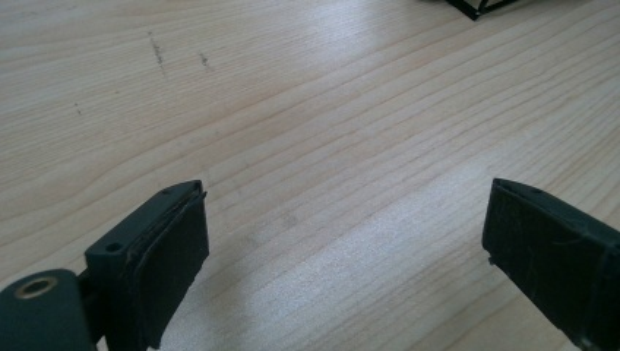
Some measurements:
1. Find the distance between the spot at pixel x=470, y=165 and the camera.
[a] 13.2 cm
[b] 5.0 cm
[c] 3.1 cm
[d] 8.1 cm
a
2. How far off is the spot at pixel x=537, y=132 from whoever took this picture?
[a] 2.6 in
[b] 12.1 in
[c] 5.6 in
c
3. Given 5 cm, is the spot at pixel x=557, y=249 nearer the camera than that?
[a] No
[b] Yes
a
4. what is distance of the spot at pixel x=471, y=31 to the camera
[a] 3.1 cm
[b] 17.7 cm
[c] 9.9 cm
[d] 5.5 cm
b
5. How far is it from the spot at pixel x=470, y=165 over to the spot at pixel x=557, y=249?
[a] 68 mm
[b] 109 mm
a
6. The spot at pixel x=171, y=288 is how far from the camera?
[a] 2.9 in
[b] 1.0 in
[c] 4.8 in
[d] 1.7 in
a
